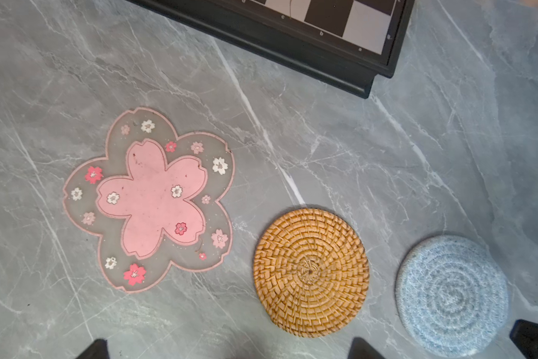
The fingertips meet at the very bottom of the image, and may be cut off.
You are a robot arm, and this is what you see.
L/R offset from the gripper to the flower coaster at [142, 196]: Left 8.0 cm
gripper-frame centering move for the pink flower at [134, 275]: Left 8.5 cm, down 6.6 cm
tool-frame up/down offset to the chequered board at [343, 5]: Up 13.1 cm
